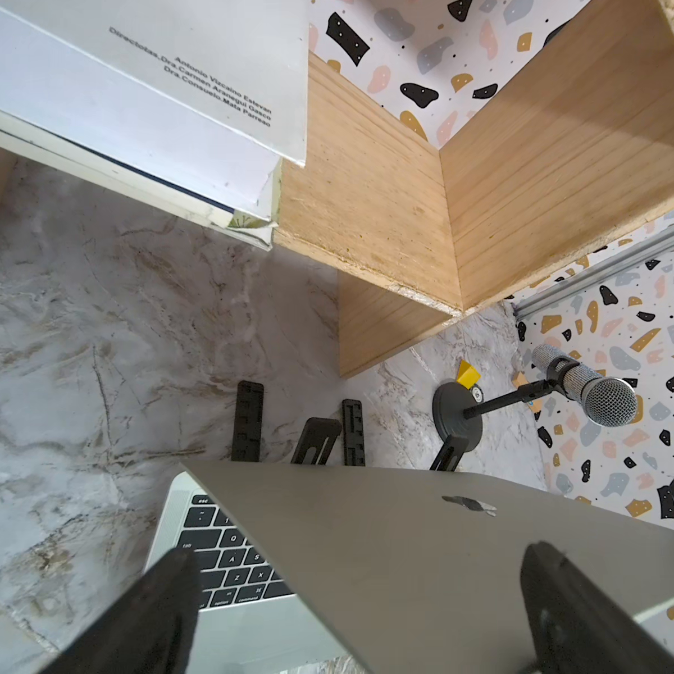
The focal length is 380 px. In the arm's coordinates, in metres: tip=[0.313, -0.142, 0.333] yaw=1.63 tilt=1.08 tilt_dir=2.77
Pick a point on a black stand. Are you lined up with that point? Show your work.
Black stand: pixel (247, 419)
Spot straight below the gripper: (135, 555)
Offset right in the image ≈ 0.078 m
Offset up in the image ≈ 0.124 m
Image right, in the arm's axes = (cos(yaw), sin(yaw)) = (cos(1.63), sin(1.63)) = (-0.059, 0.998)
Image up, in the arm's axes = (-sin(yaw), cos(yaw)) = (-0.998, -0.059)
Move = offset right * image right + offset up * image up = 0.078 * (-0.059, 0.998) + 0.124 * (-0.998, -0.059) = (-0.128, 0.071) m
Goal = tip + move = (0.313, -0.142) + (-0.128, 0.071) = (0.185, -0.071) m
Distance to move = sqrt((-0.128)^2 + 0.071^2) = 0.146 m
Lined up (within 0.02 m)? 0.146 >= 0.02, so no
